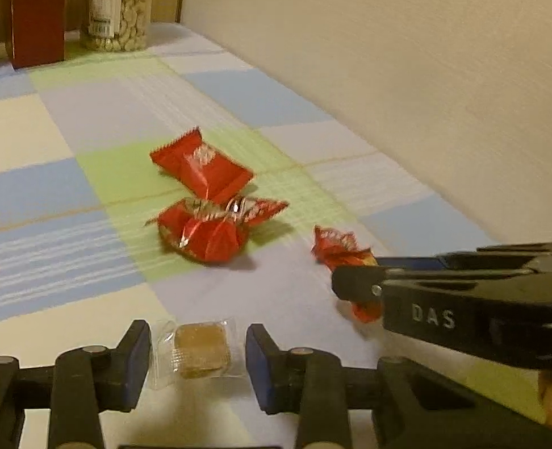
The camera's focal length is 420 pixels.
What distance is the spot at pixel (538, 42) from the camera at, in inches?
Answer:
11.1 in
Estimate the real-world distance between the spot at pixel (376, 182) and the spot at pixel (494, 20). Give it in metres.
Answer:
0.190 m
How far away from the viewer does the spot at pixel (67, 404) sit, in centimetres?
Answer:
7.0 cm
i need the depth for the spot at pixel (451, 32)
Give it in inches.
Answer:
13.5 in
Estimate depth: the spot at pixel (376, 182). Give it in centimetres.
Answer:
38.8 cm
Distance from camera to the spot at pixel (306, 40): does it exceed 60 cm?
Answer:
no
